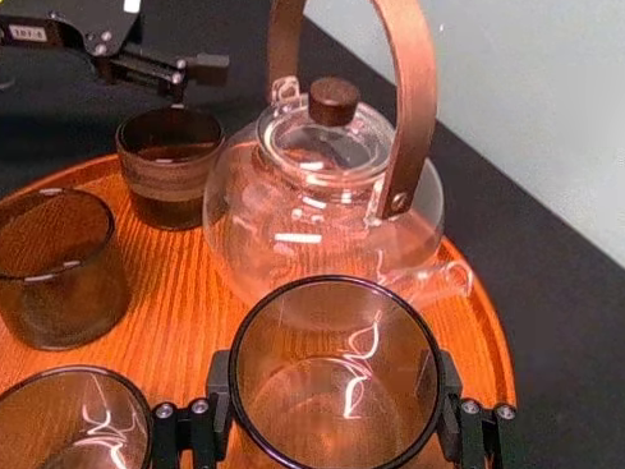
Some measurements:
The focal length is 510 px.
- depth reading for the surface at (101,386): 8.0 in
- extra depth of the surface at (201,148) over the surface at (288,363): 5.6 in
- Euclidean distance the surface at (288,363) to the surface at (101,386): 3.0 in
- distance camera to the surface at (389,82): 21.2 in
